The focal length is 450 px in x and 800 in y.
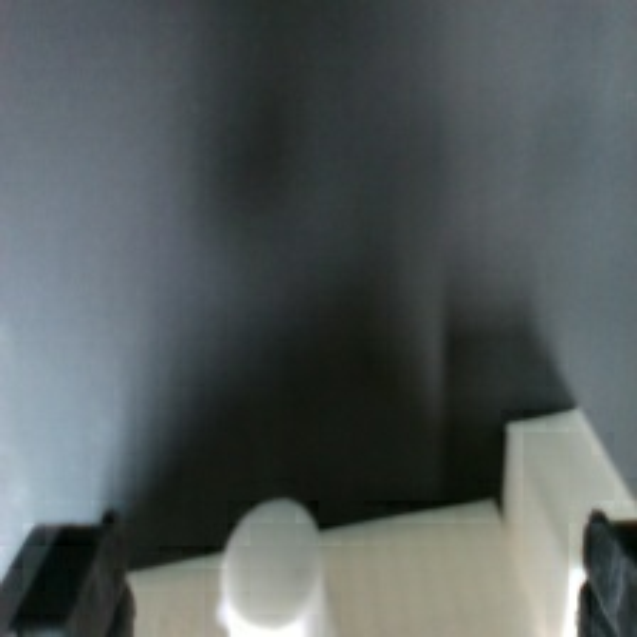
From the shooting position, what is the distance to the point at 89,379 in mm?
109

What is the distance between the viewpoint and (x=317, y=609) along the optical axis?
8.2 cm

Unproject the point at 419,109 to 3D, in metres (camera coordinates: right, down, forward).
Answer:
(0.021, -0.025, 0.098)

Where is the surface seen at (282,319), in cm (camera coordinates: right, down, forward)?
(-1.0, 0.1, 10.9)

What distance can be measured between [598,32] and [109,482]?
0.429 ft

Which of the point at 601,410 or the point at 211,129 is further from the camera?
the point at 601,410

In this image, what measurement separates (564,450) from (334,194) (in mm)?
70

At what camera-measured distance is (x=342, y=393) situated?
0.116 metres

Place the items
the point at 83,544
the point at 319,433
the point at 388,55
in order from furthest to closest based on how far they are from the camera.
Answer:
the point at 319,433, the point at 388,55, the point at 83,544

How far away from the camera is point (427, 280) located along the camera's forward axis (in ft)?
0.360

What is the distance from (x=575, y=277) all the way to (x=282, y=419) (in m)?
0.077

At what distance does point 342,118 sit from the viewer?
3.84 inches

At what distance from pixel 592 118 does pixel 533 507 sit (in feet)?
0.175

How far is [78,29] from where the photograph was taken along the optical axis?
0.088m

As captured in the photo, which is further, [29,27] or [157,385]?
[157,385]

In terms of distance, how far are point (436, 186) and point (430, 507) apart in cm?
5.4

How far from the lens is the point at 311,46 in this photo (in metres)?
0.093

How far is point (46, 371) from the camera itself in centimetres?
10.7

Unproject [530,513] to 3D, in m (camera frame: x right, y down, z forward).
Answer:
(0.052, 0.028, 0.113)

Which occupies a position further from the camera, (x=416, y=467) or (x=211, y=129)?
(x=416, y=467)

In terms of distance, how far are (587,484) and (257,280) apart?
0.084 m

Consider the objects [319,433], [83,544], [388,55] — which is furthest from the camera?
[319,433]

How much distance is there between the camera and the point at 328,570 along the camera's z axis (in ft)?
0.396
